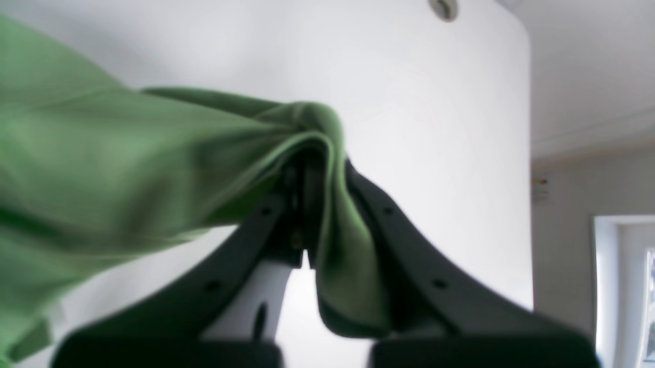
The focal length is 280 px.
Operator: Which is nearer to us in this shot, point <343, 58> or point <589, 148>?
Robot: Point <343, 58> is nearer.
Operator: Report the depth difference of point <511, 124> with respect to point <44, 21>. In centimetres, please.
Robot: 24.2 cm, approximately.
Operator: Depth reading at point <344, 74> in centimetres?
Robot: Point <344, 74> sits about 32.1 cm away.
